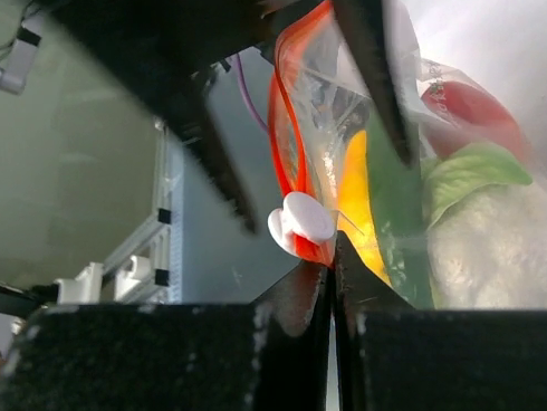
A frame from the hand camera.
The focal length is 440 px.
The lateral shift required before the jaws line up with the bag seen at (x=464, y=229) is 6.9 cm to the right.
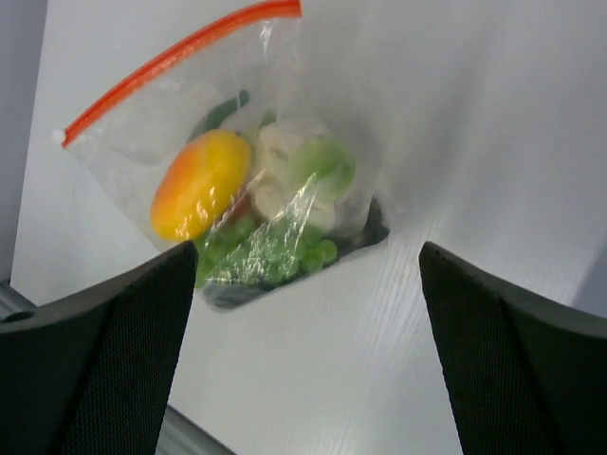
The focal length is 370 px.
The lateral shift required before the jaws line up with the bag seen at (x=239, y=146) is 5.6 cm to the left.
